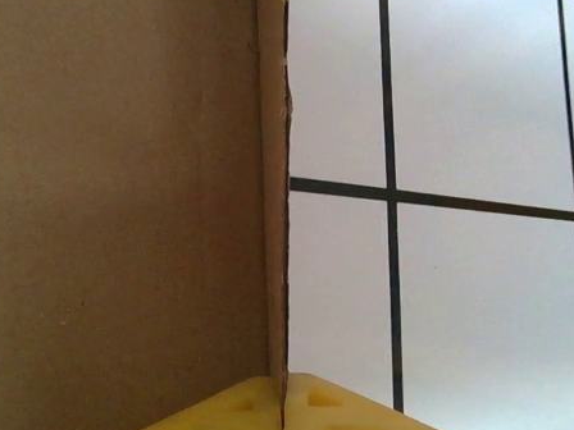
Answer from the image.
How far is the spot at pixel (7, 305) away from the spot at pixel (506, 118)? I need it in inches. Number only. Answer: 6.8
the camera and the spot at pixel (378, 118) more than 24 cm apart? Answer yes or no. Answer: no
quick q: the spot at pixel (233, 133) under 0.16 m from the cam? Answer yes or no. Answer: yes
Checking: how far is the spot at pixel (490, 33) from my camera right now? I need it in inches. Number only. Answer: 7.5
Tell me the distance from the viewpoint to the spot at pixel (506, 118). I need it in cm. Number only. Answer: 19.0
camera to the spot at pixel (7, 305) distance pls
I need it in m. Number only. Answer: 0.098
